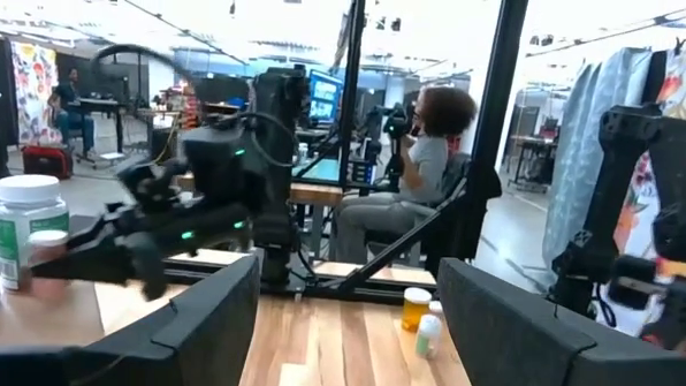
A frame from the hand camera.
Should the gripper translate right or left in the image frame to decrease separation from the white cap near (29, 188)?

left

Is a 10 centimeters forward movement of the gripper going to undershoot the white cap near (29, 188) with the fingertips?

yes

